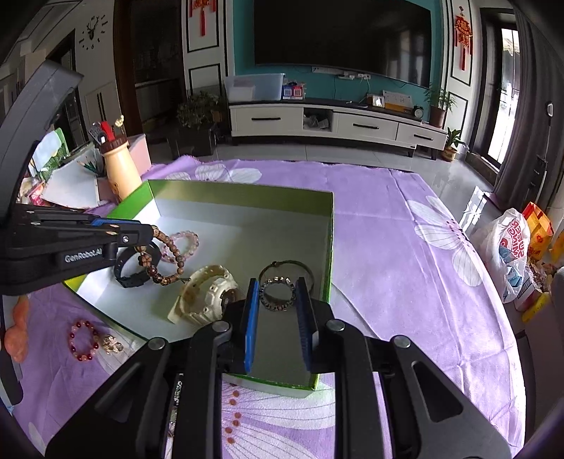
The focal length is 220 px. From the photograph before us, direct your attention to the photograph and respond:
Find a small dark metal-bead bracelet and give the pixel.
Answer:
(277, 293)

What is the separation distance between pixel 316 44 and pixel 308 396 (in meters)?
2.121

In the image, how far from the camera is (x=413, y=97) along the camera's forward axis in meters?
1.532

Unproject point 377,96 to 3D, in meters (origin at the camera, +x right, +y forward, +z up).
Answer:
(0.901, 1.569, 1.212)

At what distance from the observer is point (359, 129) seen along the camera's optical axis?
5.244 ft

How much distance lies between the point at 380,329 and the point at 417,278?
3.75 inches

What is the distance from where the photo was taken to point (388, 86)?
152.8cm

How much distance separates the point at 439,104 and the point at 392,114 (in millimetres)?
756

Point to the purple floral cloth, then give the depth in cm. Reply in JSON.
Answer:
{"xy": [388, 247], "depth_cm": 27.5}

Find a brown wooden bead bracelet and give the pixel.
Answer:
(166,260)

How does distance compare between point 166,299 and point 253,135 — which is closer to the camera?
point 166,299

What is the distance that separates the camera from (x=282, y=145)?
1.763m

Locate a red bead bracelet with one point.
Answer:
(84, 339)

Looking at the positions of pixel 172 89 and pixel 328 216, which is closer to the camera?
pixel 328 216

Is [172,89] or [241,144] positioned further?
[172,89]

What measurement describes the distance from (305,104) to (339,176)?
4.555 feet

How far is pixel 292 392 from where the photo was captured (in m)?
0.113

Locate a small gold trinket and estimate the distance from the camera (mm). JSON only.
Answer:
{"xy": [112, 344], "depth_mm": 153}

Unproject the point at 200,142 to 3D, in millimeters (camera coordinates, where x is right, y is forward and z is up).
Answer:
(-631, 1576, 702)

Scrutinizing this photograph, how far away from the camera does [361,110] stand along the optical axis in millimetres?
1489

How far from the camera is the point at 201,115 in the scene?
1663mm

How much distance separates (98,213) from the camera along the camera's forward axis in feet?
1.132
